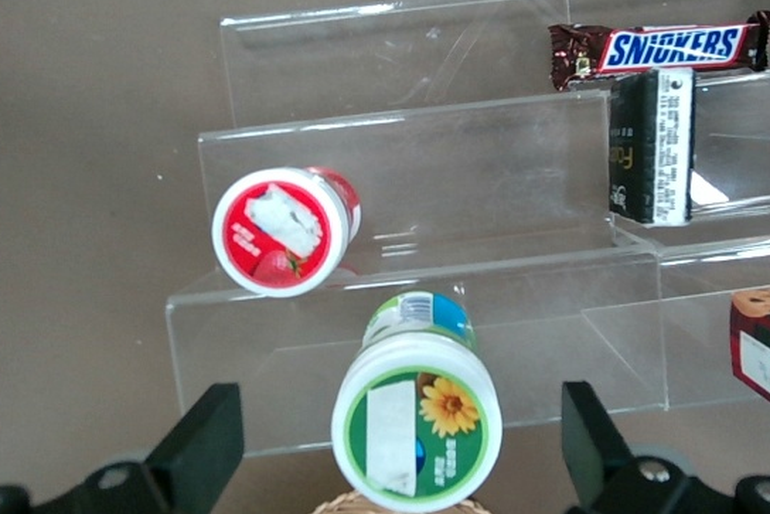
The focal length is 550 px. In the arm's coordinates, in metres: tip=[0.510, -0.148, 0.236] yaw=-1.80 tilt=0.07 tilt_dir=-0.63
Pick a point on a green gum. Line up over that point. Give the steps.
Green gum: at (416, 424)
Going straight down, the gripper lands at: (405, 370)
Error right in the picture ≈ 0.003 m
Error up in the picture ≈ -0.017 m
Picture right, in the arm's axes = (cos(yaw), sin(yaw)) = (cos(-1.80), sin(-1.80)) = (-0.227, -0.974)
Picture up, in the arm's axes = (-sin(yaw), cos(yaw)) = (0.974, -0.227)
Move = error right × picture right + error up × picture up = 0.003 × (-0.227, -0.974) + (-0.017) × (0.974, -0.227) = (-0.017, 0.001) m
Goal = tip + move = (0.510, -0.148) + (-0.017, 0.001) = (0.493, -0.147) m
Distance to move = √((-0.017)² + 0.001²) = 0.017 m
Lined up before moving (within 0.02 m)? 0.017 < 0.02, so yes
